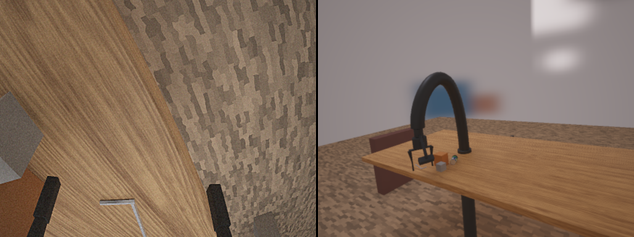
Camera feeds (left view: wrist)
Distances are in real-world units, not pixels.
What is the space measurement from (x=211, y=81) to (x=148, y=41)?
32.1 cm

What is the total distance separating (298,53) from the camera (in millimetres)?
801

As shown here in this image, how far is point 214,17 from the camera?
0.725 meters

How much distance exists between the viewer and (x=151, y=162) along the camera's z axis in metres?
0.135

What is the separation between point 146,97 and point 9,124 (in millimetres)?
77

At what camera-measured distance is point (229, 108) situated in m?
0.968

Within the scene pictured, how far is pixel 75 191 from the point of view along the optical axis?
0.153 meters

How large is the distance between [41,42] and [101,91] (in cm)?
4.1

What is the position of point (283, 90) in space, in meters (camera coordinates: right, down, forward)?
(0.639, -0.147, 0.915)

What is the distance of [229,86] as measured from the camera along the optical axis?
2.953 feet

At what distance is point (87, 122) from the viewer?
0.115 m

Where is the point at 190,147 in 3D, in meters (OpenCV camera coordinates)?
(0.179, 0.158, 1.100)

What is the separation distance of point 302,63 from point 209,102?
1.749 ft

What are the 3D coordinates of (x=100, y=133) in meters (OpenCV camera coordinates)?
(-0.034, 0.009, 0.120)

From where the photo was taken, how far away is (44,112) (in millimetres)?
109

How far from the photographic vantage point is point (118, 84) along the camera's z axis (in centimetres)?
10.3

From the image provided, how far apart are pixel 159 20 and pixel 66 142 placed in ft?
2.369
